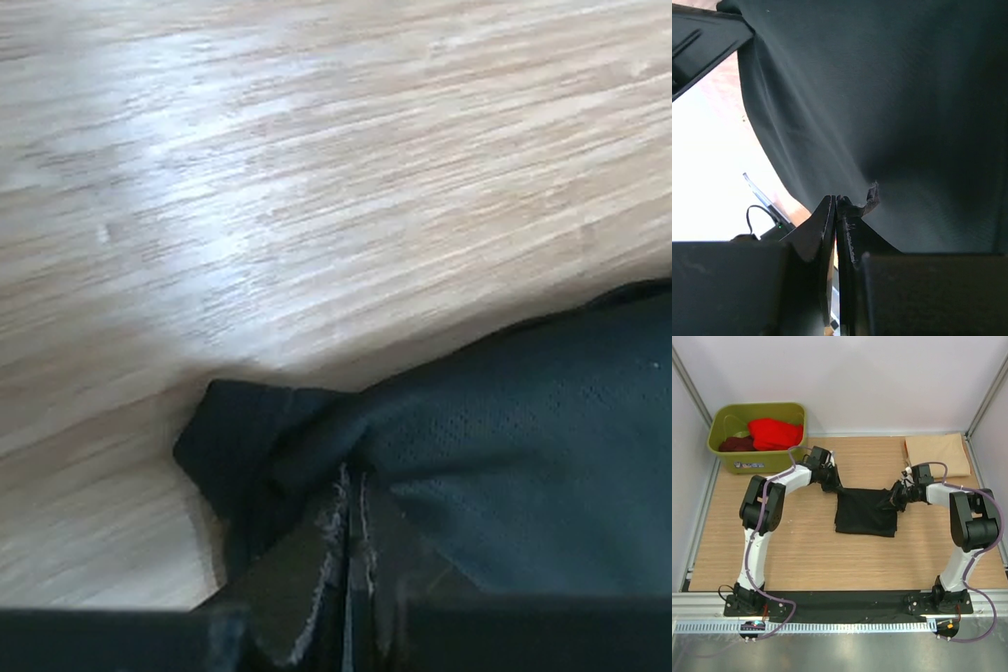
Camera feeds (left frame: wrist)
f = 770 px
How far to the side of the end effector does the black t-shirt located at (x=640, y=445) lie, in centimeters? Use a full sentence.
To line the gripper up with the black t-shirt located at (x=640, y=445), it needs to move 7 cm to the right.
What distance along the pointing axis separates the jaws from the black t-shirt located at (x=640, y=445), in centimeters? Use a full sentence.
Depth-wise, along the approach, the black t-shirt located at (x=640, y=445) lies in front of the fingers by 3 cm.
